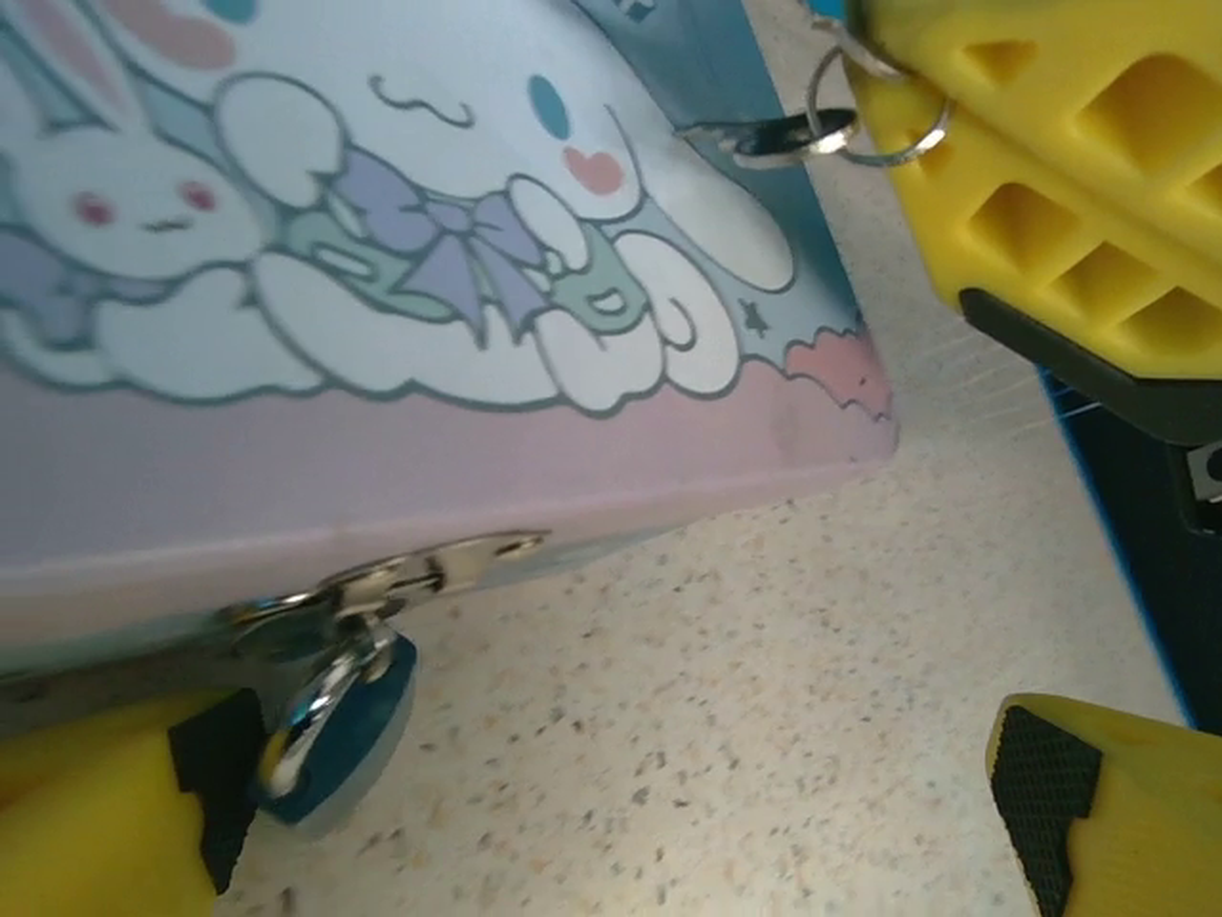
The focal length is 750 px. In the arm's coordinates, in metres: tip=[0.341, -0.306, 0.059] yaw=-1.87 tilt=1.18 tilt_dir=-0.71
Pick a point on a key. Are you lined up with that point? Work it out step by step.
Key: pixel (764, 140)
Going straight down, the gripper lands at: (423, 768)
Offset right in the picture ≈ -0.013 m (measured in the arm's xy plane; from this camera angle, the point appears right of the landing spot)
Offset up in the picture ≈ 0.065 m
Picture right, in the arm's axes = (cos(yaw), sin(yaw)) = (cos(-1.87), sin(-1.87)) = (-0.295, -0.956)
Picture up, in the arm's axes = (-sin(yaw), cos(yaw)) = (0.956, -0.295)
Move = offset right × picture right + offset up × picture up = -0.013 × (-0.295, -0.956) + 0.065 × (0.956, -0.295) = (0.066, -0.007) m
Target = tip + move = (0.341, -0.306) + (0.066, -0.007) = (0.407, -0.313) m
Distance to move = √(0.066² + (-0.007)²) = 0.066 m
Lined up (within 0.02 m)? 0.066 ≥ 0.02, so no
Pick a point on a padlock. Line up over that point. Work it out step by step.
Padlock: pixel (329, 713)
Going straight down, the gripper lands at: (423, 768)
Offset right in the picture ≈ -0.030 m
Offset up in the picture ≈ 0.000 m
Picture right, in the arm's axes = (cos(yaw), sin(yaw)) = (cos(-1.87), sin(-1.87)) = (-0.295, -0.956)
Picture up, in the arm's axes = (-sin(yaw), cos(yaw)) = (0.956, -0.295)
Move = offset right × picture right + offset up × picture up = -0.030 × (-0.295, -0.956) + 0.000 × (0.956, -0.295) = (0.009, 0.029) m
Target = tip + move = (0.341, -0.306) + (0.009, 0.029) = (0.350, -0.277) m
Distance to move = √(0.009² + 0.029²) = 0.030 m
Lined up to begin with (within 0.02 m)? 0.030 ≥ 0.02, so no
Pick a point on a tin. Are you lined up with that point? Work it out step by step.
Tin: pixel (384, 440)
Going straight down, the gripper lands at: (423, 768)
Offset right in the picture ≈ -0.048 m
Offset up in the picture ≈ 0.010 m
Picture right, in the arm's axes = (cos(yaw), sin(yaw)) = (cos(-1.87), sin(-1.87)) = (-0.295, -0.956)
Picture up, in the arm's axes = (-sin(yaw), cos(yaw)) = (0.956, -0.295)
Move = offset right × picture right + offset up × picture up = -0.048 × (-0.295, -0.956) + 0.010 × (0.956, -0.295) = (0.024, 0.043) m
Target = tip + move = (0.341, -0.306) + (0.024, 0.043) = (0.365, -0.263) m
Distance to move = √(0.024² + 0.043²) = 0.049 m
Lined up (within 0.02 m)? 0.049 ≥ 0.02, so no
